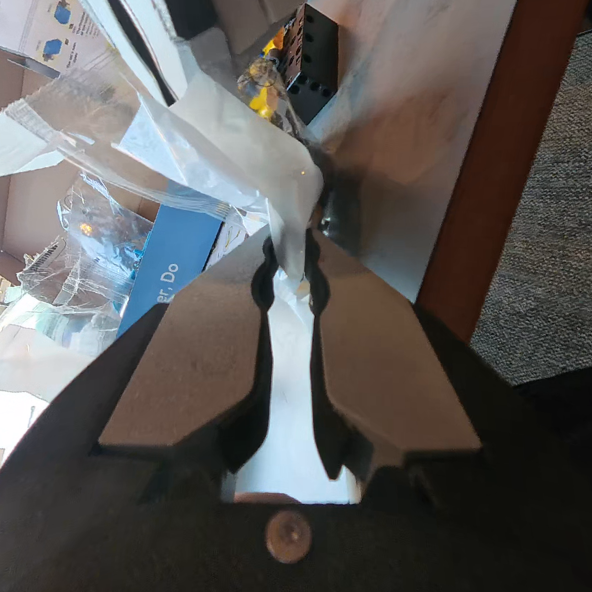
[request] Compared with point <9, 187>, is the bag at pixel <232, 151> closer to the camera? (Y/N)
[reply] Y
[request] Compared with point <248, 80>, is point <172, 217> closer to the camera? (Y/N)
[reply] N
[request] Compared with point <235, 184>, is point <509, 269> closer to the camera? (Y/N)
[reply] N
[request] Compared with point <484, 334>, is point <313, 203> closer to the camera? (Y/N)
[reply] Y
[request] Measure the straight-line distance from point <248, 80> to the bag at pixel <232, 151>. Measure in centimeters. A rough figure will do. Just the number.
[reply] 4
